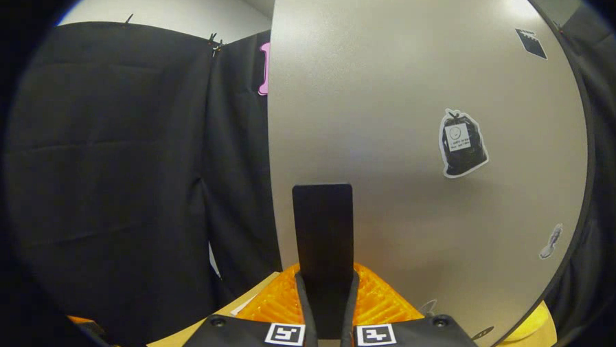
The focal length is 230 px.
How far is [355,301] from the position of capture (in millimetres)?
86

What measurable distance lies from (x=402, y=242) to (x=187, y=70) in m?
1.020

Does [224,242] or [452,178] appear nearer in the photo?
[452,178]

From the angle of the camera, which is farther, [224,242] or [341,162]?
[224,242]

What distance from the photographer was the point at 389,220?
12.4cm

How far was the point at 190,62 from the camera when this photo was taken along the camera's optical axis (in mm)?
750

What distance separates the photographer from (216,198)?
0.801 metres

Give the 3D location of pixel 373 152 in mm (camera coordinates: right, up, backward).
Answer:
(38, 14, -123)

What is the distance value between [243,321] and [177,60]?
105.8 centimetres

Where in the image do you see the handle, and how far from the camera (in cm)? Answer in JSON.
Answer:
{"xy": [323, 242], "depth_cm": 10.6}

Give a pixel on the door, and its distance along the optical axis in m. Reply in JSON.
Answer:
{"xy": [424, 126], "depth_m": 0.114}

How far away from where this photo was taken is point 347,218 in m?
0.103

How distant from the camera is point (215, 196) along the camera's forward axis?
0.802 meters

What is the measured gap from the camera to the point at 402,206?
12.1 cm

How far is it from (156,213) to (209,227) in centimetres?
24.2

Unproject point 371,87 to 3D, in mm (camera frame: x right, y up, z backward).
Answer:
(38, 59, -120)

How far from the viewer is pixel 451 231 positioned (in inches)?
4.47

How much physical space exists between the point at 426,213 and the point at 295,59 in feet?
0.469

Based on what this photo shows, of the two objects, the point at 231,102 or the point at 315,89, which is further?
the point at 231,102
